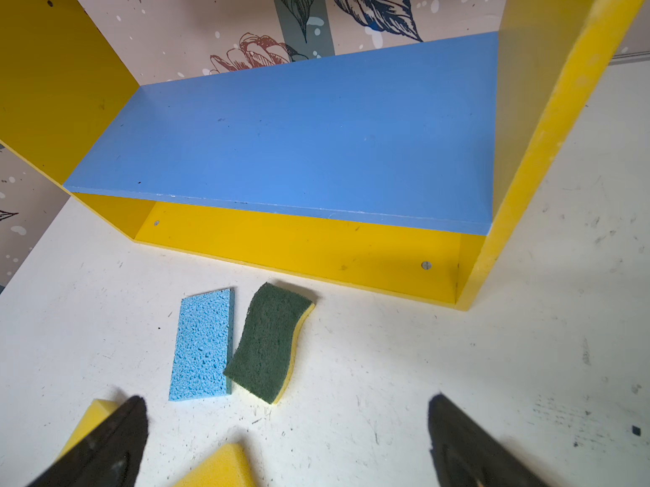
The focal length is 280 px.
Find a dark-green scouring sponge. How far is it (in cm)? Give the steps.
Location: (262, 364)
Edge pixels: (242, 333), (295, 352)
Size in pixels = sqrt((295 - 242)^2 + (352 - 333)^2) = 56 px
True size ≈ 6.5 cm
Depth = focal length * true size / size in pixels = 280 * 6.5 / 56 = 32.5 cm
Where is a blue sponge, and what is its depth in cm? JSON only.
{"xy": [206, 310], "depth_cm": 37.0}
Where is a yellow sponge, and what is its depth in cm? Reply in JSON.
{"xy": [220, 481], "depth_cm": 26.1}
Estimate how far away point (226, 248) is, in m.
0.416
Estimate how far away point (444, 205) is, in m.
0.193
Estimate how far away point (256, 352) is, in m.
0.312
